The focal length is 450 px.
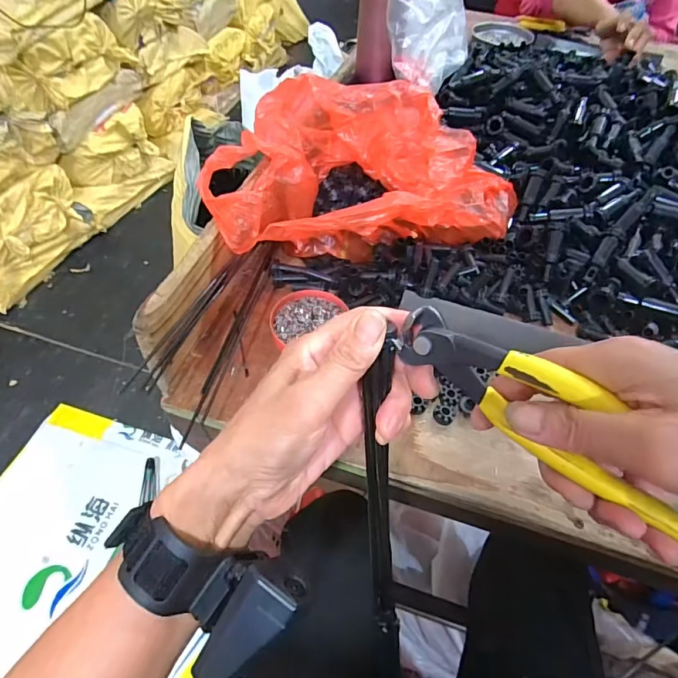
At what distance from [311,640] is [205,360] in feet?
0.858

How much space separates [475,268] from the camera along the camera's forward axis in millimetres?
470

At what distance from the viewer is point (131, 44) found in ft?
4.949

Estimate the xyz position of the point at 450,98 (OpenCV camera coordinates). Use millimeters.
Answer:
(158, -340, 631)

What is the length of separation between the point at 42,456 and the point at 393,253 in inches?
44.02

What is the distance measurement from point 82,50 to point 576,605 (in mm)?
1750

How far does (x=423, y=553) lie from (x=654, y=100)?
895mm

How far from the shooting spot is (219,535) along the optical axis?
0.748 ft

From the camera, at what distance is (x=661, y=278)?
0.458m

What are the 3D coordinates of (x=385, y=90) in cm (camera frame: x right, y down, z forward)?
(4.9, -25.9, 46.5)

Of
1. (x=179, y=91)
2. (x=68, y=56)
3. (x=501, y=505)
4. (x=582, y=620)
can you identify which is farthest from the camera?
(x=179, y=91)

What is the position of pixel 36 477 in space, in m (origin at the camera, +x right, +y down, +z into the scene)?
(-0.760, 0.349, 1.122)

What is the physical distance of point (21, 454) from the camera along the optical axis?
3.767ft

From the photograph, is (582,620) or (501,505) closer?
(501,505)

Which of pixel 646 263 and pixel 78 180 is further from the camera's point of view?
pixel 78 180

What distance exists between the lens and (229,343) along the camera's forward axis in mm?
439

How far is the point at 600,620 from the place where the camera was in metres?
0.795

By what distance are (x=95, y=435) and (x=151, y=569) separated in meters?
1.128

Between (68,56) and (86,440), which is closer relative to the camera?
(86,440)

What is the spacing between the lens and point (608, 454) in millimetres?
173

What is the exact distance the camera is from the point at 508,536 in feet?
1.543

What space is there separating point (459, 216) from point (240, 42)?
210.8 centimetres

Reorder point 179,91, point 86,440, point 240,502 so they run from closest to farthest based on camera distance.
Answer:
point 240,502 → point 86,440 → point 179,91
